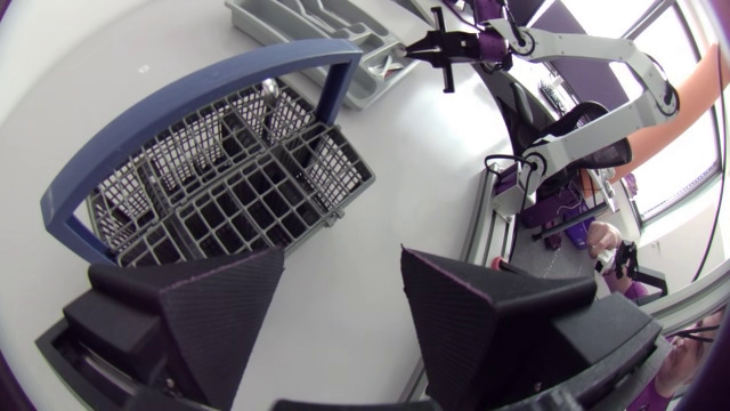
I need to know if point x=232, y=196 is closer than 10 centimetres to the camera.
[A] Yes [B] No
B
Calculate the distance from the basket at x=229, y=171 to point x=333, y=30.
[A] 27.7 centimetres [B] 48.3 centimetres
B
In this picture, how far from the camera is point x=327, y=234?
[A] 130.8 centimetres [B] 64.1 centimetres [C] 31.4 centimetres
C
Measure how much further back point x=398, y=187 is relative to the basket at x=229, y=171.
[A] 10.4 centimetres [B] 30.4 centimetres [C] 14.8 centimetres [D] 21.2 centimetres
D
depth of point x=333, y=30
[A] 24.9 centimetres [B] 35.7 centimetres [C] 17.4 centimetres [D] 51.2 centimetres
D
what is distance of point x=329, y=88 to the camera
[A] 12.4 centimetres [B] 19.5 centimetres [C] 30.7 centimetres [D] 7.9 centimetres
B
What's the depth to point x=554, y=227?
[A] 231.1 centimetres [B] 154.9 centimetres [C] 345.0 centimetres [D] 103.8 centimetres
B
